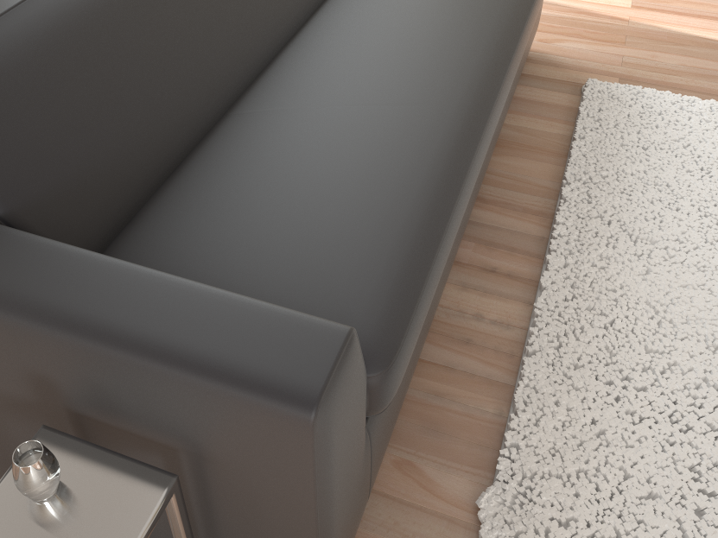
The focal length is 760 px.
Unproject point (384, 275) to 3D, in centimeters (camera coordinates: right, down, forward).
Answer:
(5, 1, 136)

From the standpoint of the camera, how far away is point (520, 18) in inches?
81.4

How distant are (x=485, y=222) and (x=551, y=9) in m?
1.40

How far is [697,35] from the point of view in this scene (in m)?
2.94

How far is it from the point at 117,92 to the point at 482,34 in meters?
1.02

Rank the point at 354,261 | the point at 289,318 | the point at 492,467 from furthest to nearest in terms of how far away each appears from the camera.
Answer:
the point at 492,467, the point at 354,261, the point at 289,318

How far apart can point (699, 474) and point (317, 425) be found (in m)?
1.00

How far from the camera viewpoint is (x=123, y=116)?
142 cm

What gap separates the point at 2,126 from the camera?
3.99ft

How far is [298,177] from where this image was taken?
154cm

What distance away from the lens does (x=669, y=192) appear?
2211 mm

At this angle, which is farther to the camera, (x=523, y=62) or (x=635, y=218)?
(x=523, y=62)

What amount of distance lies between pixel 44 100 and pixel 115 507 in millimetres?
682

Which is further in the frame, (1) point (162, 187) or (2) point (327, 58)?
(2) point (327, 58)

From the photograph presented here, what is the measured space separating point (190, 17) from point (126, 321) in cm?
83

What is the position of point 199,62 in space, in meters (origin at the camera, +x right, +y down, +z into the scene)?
(-0.35, -0.45, 1.61)

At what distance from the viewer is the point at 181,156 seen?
156 cm

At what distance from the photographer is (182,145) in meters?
1.56

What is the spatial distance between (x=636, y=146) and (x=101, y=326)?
1.86 meters

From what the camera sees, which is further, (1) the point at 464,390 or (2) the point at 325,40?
(2) the point at 325,40

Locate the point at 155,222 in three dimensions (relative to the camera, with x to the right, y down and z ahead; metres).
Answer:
(-0.39, -0.09, 1.44)

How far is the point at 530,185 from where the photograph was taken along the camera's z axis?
7.49ft

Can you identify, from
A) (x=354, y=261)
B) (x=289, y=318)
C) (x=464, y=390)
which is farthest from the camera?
(x=464, y=390)
